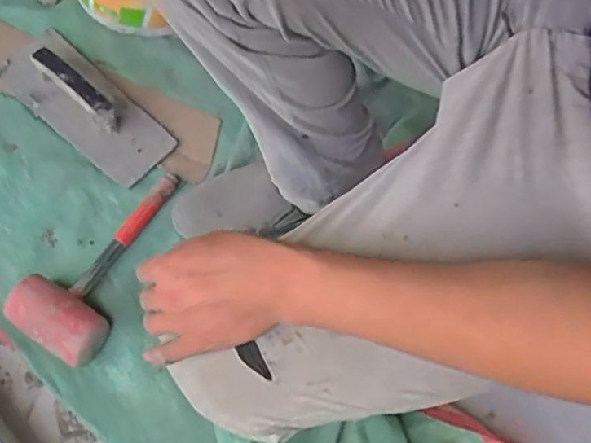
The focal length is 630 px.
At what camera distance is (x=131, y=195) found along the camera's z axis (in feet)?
2.851

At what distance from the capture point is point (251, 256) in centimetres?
49.9

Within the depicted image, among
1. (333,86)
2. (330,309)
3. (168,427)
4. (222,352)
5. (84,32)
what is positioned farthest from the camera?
(84,32)

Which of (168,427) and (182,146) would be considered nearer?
(168,427)

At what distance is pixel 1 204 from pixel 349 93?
1.673 feet

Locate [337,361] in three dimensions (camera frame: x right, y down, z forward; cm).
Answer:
(3.1, 11.3, 52.7)

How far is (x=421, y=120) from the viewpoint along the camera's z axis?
0.961 metres

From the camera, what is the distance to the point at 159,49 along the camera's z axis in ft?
3.248

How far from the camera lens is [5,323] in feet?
2.499

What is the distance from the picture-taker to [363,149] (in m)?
0.754

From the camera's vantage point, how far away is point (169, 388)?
770mm

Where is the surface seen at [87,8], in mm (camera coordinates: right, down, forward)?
(-333, -342, 975)

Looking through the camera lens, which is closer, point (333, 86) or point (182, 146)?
point (333, 86)

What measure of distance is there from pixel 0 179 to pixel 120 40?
1.009 ft

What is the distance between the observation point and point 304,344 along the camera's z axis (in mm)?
527

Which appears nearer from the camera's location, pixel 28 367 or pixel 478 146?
pixel 478 146

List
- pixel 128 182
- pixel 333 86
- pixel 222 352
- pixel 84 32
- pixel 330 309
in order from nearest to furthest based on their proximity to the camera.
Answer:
1. pixel 330 309
2. pixel 222 352
3. pixel 333 86
4. pixel 128 182
5. pixel 84 32

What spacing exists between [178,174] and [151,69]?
0.192 m

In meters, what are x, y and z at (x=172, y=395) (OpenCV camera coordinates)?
(-0.154, 0.216, 0.767)

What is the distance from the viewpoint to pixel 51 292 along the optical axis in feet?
2.430

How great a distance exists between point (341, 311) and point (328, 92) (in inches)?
9.15

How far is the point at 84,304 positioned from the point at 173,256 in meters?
0.296

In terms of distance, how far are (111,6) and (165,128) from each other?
0.217 meters
